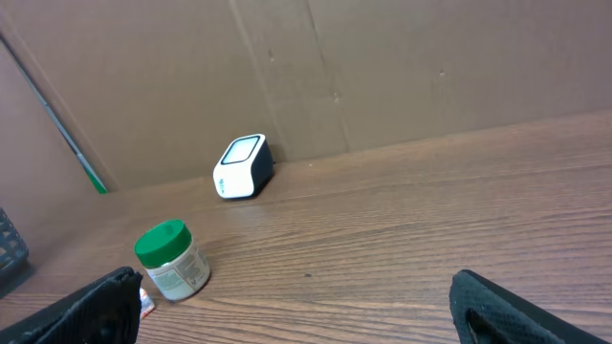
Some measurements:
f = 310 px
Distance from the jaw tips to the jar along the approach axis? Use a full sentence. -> Along the gripper's pointing direction, the jar lies ahead of the fingertips by 220 mm.
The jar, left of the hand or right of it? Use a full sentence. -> Measured against the claw, the jar lies left.
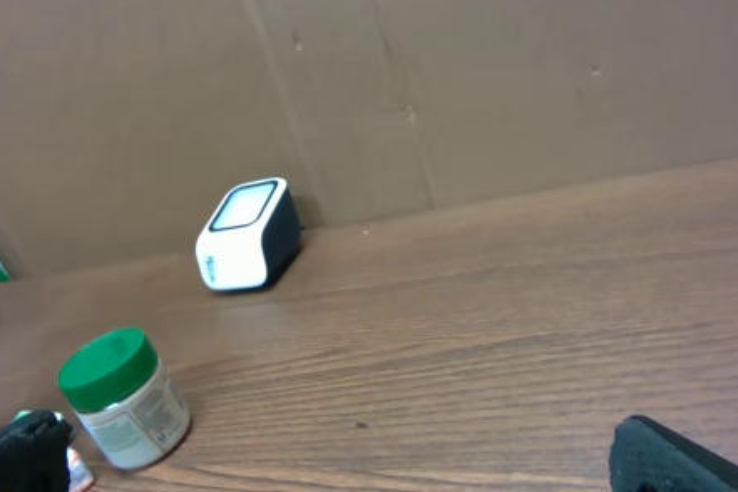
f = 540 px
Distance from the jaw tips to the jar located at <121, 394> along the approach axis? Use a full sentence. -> Along the gripper's pointing direction, the jar located at <121, 394> lies ahead of the fingertips by 220 mm.
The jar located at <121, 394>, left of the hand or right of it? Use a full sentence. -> Measured against the claw, the jar located at <121, 394> lies left.
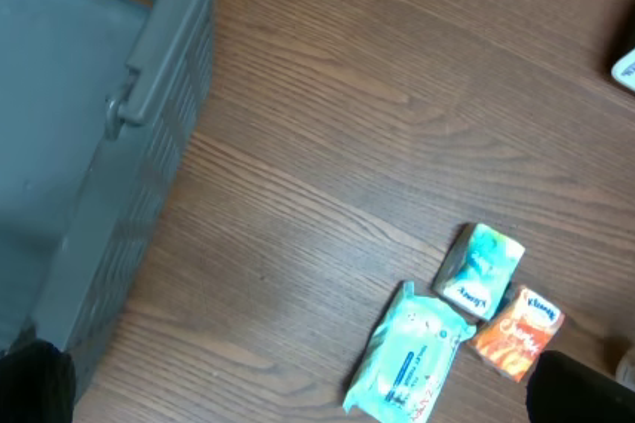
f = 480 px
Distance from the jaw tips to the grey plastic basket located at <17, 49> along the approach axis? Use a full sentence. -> Along the gripper's pointing direction, the grey plastic basket lies ahead of the fingertips by 368 mm.
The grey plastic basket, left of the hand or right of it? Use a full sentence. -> Measured against the claw, the grey plastic basket lies left.
